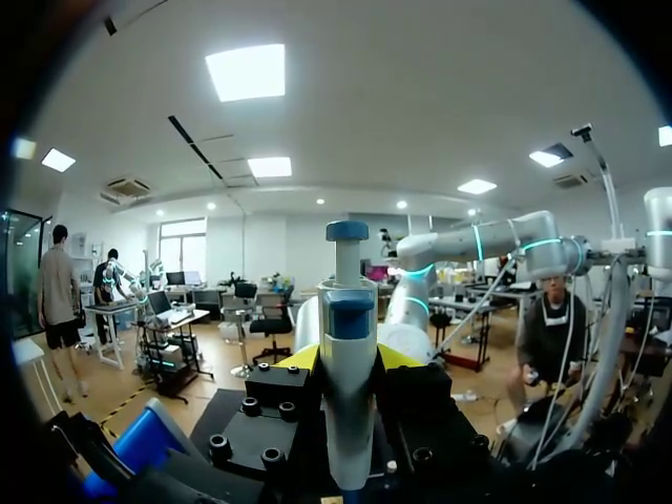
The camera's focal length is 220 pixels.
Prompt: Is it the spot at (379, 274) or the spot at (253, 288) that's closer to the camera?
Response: Between the spot at (379, 274) and the spot at (253, 288), the one more in the foreground is the spot at (253, 288).

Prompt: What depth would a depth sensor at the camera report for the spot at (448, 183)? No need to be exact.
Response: The camera sees the spot at (448, 183) at a depth of 12 ft.

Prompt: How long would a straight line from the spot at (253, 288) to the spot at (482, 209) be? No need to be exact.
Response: The distance separating the spot at (253, 288) and the spot at (482, 209) is roughly 18 ft.

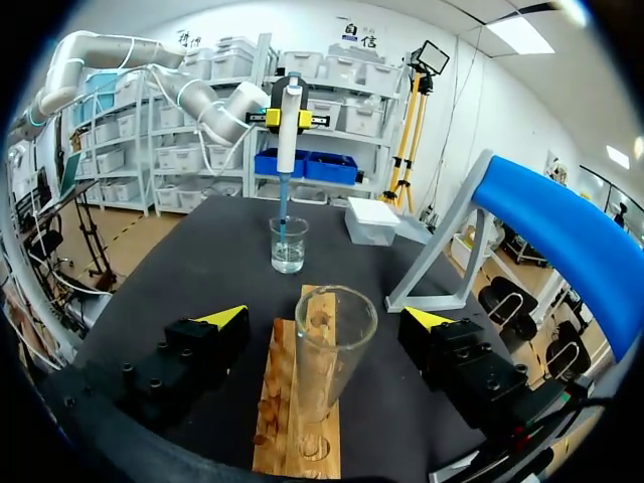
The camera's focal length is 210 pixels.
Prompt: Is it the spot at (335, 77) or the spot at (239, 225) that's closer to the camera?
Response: Between the spot at (335, 77) and the spot at (239, 225), the one more in the foreground is the spot at (239, 225).

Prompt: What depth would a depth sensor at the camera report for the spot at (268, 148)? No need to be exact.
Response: The camera sees the spot at (268, 148) at a depth of 7 ft.

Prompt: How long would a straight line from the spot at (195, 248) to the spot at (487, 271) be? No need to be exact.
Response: The distance separating the spot at (195, 248) and the spot at (487, 271) is roughly 8 ft.

